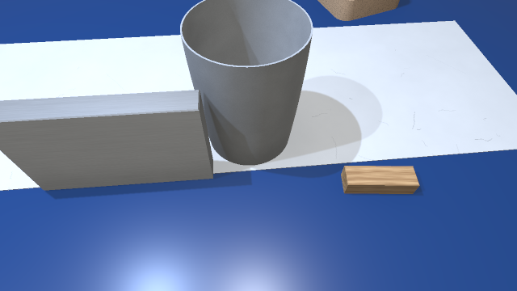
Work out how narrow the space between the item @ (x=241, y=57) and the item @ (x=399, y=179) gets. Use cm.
5.6 centimeters
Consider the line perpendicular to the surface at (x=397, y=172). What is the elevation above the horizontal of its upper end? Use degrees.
90°
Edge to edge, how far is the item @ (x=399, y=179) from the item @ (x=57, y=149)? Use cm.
11.6 centimeters
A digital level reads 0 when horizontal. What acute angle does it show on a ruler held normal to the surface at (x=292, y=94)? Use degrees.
3°
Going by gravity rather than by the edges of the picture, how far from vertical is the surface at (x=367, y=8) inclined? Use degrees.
0°
